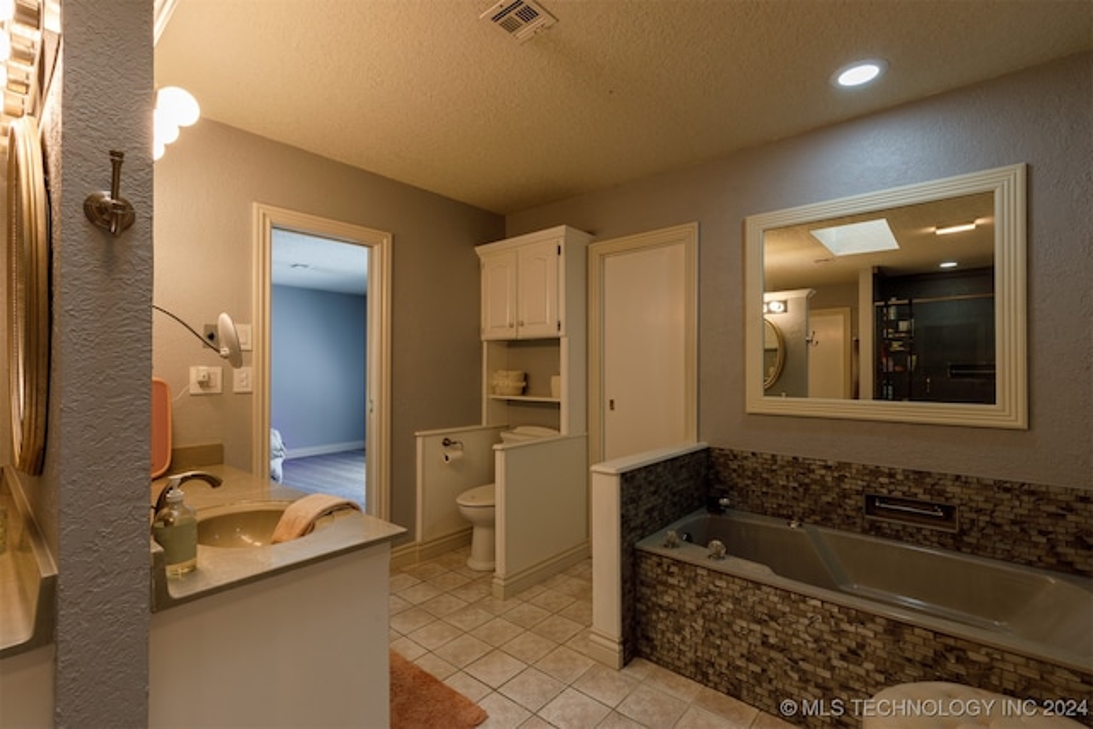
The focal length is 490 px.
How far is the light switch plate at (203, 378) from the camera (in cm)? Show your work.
Opposite edges: (189, 380), (222, 380)
Actual span ≈ 15.8 cm
Apparent span = 222 - 189 = 33 px
Distance = focal length × actual span / apparent span = 490 × 15.8 / 33 = 234.6 cm
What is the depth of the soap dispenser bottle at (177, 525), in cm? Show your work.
Opposite edges: (164, 497), (192, 570)
Actual span ≈ 15.8 cm
Apparent span = √((192 - 164)² + (570 - 497)²) = 78 px
Distance = focal length × actual span / apparent span = 490 × 15.8 / 78 = 99.3 cm
